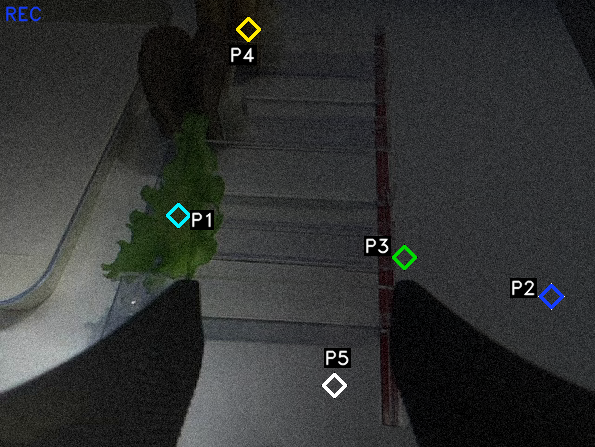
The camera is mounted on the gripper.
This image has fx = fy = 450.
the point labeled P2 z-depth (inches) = 11.7
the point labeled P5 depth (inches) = 10.3
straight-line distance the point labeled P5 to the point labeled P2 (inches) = 6.1
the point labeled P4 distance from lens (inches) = 15.2
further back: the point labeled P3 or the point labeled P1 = point labeled P3
